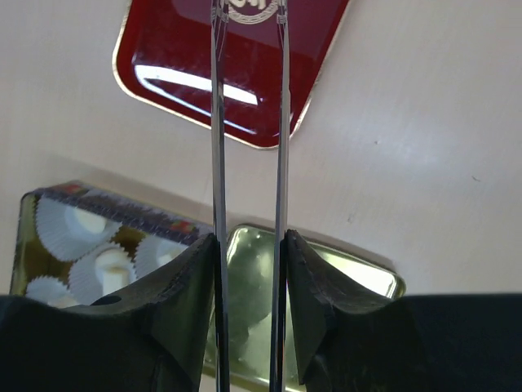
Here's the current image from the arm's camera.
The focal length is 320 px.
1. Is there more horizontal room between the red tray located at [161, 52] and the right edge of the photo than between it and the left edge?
yes
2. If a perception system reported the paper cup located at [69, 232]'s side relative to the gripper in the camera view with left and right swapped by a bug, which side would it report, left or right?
right
